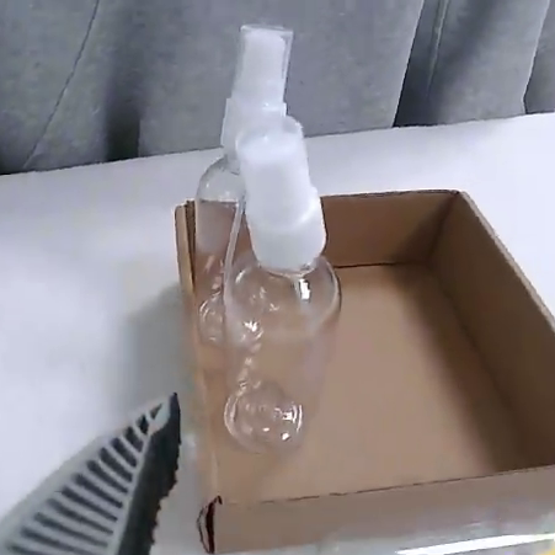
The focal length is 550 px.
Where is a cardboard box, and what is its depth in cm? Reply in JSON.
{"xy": [463, 411], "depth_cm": 28.4}
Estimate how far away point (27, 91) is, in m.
0.388
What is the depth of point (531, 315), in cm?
26.4
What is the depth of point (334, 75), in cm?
42.7
